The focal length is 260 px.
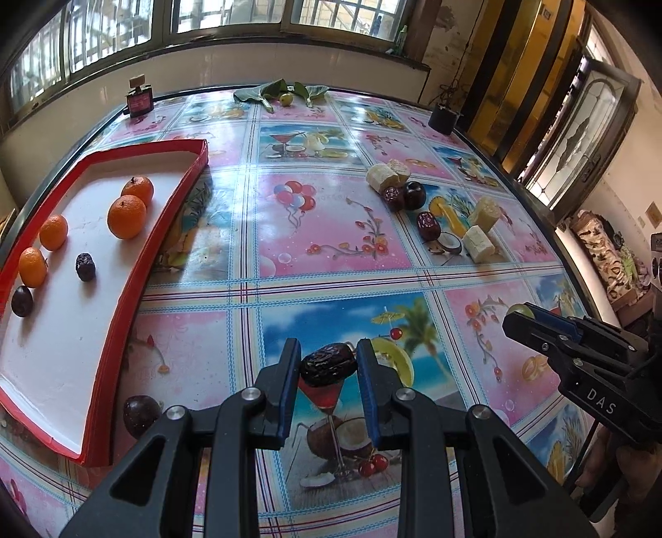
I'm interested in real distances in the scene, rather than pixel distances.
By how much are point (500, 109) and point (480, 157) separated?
0.913 metres

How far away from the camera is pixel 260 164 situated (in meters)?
0.239

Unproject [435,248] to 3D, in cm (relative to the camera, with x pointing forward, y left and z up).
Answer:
(21.5, -9.7, 2.8)

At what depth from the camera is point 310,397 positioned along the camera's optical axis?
12.9 cm

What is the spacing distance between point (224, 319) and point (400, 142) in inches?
13.99

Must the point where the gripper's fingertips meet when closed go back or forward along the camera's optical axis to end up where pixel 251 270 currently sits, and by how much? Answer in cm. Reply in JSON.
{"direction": "forward", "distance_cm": 3.7}

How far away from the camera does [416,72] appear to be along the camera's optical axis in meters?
0.931

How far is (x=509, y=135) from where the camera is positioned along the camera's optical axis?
938mm

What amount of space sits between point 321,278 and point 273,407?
0.360 feet

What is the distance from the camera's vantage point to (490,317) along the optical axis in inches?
7.23

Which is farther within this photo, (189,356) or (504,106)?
(504,106)

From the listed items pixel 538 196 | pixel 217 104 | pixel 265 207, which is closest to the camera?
pixel 265 207

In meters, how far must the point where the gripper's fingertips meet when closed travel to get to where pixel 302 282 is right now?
0.054

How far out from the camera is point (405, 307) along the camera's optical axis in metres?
0.173

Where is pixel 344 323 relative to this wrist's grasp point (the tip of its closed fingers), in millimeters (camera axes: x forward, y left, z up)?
(28, -10, 7)

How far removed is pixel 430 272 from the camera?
0.197 metres

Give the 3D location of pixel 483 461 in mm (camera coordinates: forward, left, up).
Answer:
(45, -41, -48)

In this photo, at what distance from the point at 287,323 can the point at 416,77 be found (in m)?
1.429

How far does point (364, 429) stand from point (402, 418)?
2.47 inches

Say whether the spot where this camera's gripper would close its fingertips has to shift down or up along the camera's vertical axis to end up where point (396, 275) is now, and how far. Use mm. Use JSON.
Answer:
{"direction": "up", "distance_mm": 38}

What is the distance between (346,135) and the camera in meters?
0.320

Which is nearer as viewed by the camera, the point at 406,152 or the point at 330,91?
the point at 406,152

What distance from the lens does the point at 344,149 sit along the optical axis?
28.9 cm

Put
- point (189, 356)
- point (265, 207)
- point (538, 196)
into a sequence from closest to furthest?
point (189, 356)
point (265, 207)
point (538, 196)

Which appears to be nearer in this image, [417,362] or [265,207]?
[417,362]

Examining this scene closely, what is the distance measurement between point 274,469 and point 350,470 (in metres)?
0.039

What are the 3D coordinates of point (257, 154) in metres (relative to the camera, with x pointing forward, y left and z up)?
(0.251, 0.078, 0.138)
